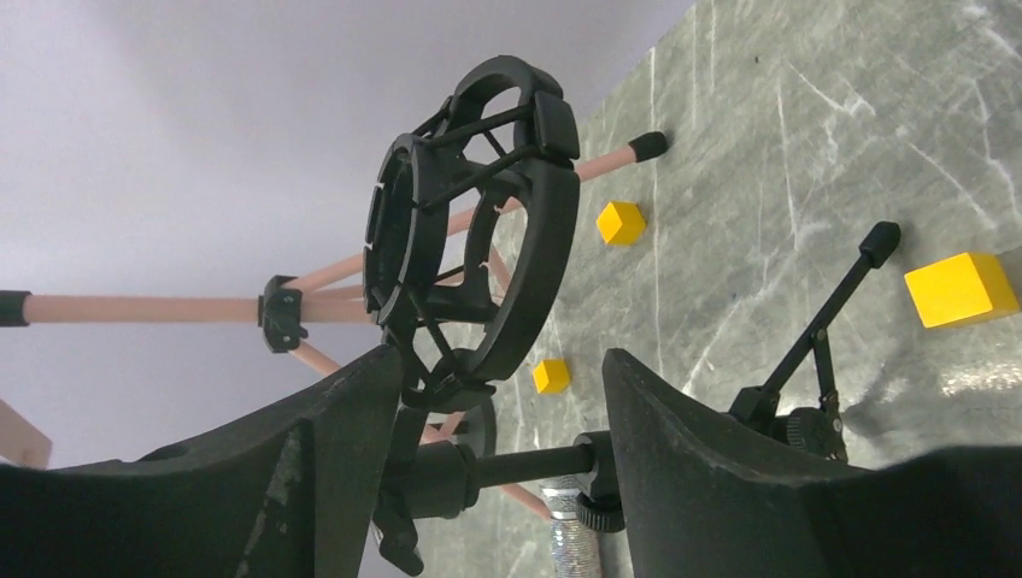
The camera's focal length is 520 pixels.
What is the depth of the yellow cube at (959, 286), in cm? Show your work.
True size ≈ 2.8 cm
Edge pixels: (950, 257), (972, 323)
Size in the image = sqrt((972 - 950)^2 + (323 - 257)^2) = 70 px
Depth = focal length * true size / size in the image = 520 * 2.8 / 70 = 20.8 cm
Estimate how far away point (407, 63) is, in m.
0.42
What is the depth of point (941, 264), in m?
0.22
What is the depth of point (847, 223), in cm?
27.7
